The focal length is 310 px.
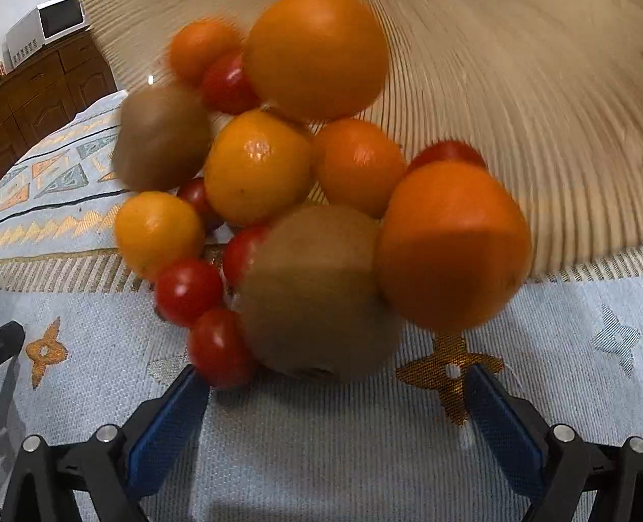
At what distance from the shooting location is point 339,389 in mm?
108

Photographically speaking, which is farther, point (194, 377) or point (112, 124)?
point (112, 124)

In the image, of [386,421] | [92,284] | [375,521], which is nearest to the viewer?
[375,521]

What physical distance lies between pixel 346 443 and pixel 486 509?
2.29 inches

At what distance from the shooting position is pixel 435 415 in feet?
0.322

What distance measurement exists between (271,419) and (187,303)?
52mm

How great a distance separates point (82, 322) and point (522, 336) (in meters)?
0.215

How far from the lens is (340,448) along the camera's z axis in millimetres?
93

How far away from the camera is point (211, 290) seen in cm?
11.5

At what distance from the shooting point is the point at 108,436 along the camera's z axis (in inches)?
2.22

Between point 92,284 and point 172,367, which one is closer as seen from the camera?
point 172,367

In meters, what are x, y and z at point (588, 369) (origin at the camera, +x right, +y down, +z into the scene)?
(0.123, 0.048, 0.099)

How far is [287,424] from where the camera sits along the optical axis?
100 millimetres

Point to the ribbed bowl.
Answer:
[512,71]

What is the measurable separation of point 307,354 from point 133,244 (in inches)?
3.46

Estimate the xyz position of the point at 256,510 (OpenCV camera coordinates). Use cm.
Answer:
(-2.3, 8.2, 7.9)

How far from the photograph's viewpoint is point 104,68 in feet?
3.764

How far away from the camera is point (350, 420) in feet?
0.328
